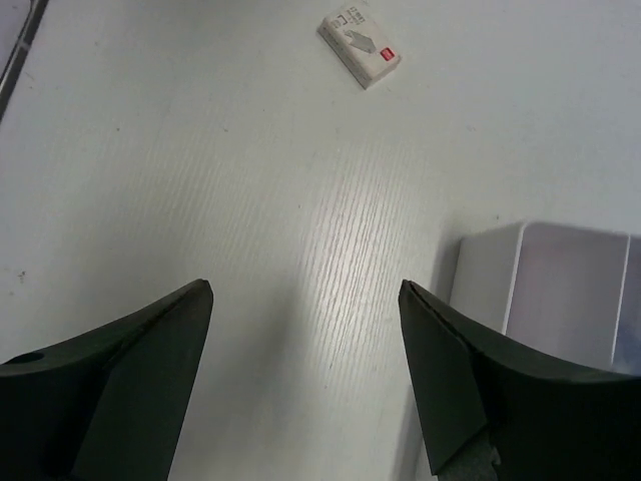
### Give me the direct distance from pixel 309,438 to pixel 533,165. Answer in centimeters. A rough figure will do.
26

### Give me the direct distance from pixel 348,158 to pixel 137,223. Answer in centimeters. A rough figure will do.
15

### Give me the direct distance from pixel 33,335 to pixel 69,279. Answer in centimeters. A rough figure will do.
4

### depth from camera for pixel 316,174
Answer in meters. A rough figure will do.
0.27

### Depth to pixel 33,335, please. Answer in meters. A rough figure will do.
0.24

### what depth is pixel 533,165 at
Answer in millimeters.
302

